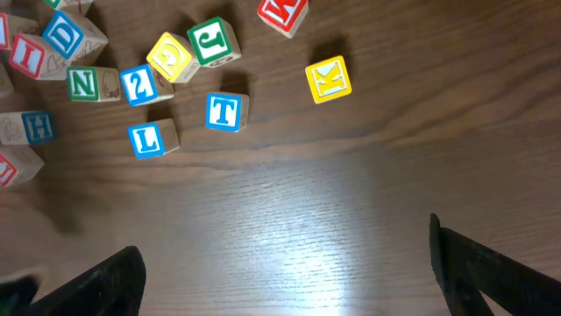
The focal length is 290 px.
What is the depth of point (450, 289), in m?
0.085
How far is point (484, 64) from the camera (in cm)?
23.5
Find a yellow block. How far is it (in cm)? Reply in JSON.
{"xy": [170, 57], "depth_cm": 23.6}
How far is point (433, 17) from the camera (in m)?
0.232
